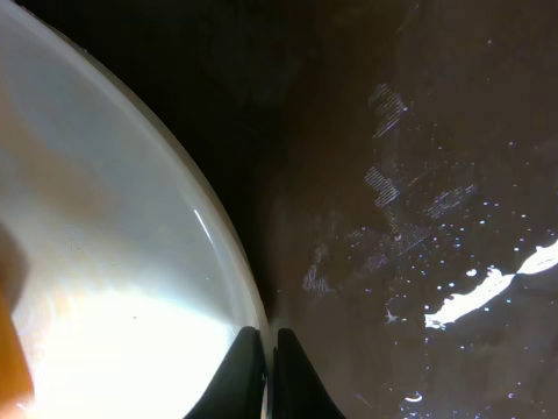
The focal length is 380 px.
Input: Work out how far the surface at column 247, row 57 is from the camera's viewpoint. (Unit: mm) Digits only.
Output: 76
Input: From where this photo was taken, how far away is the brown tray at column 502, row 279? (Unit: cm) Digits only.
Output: 9.1
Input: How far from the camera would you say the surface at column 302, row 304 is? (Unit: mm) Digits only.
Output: 102
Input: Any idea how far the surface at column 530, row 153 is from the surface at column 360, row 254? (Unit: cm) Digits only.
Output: 4.1
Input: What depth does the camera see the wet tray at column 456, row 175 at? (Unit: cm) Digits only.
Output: 8.1
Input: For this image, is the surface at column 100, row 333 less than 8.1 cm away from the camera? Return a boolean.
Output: false
